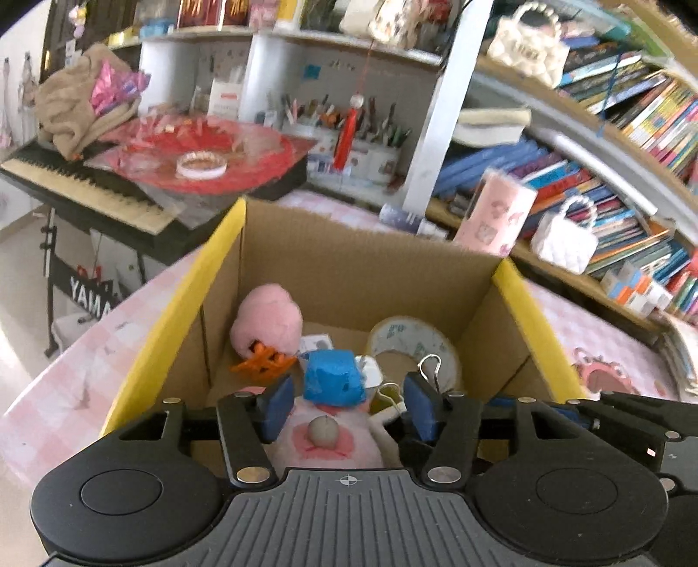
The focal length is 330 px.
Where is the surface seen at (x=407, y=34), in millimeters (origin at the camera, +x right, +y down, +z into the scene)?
(97, -454, 411)

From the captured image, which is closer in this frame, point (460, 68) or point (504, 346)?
point (504, 346)

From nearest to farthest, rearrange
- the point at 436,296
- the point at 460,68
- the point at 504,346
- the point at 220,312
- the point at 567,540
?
the point at 567,540 → the point at 220,312 → the point at 504,346 → the point at 436,296 → the point at 460,68

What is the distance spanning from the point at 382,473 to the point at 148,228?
430 millimetres

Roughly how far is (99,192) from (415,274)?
1.724 feet

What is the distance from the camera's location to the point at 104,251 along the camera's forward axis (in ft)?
3.22

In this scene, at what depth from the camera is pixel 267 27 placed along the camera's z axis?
0.48m

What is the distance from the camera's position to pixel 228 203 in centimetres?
39.5

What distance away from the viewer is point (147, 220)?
14.79 inches

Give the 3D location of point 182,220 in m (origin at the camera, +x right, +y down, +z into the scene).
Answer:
(-0.205, -0.098, 0.351)

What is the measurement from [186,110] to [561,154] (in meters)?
0.98

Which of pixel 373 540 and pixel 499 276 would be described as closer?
pixel 373 540

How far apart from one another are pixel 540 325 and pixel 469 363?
0.341 feet

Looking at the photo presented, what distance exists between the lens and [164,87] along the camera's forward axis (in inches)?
27.33

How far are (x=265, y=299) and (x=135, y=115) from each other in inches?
32.62

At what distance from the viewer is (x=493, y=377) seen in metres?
0.26

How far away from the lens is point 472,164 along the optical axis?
54.6cm

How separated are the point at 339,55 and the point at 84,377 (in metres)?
0.87

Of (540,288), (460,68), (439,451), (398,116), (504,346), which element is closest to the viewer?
(439,451)

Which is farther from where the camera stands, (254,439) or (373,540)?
(254,439)

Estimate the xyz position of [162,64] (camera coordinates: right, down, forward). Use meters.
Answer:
(-0.540, -0.681, 0.631)

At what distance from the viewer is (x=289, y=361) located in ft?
0.77

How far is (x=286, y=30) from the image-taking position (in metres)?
0.48
